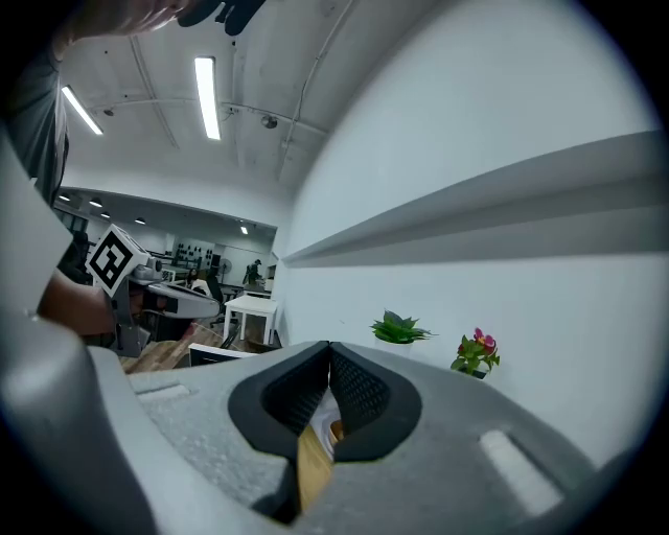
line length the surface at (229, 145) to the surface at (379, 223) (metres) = 3.2
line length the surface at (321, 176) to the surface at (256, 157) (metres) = 2.0
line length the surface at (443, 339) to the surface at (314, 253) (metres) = 1.4
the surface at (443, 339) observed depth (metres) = 0.4
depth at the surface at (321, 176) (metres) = 1.4
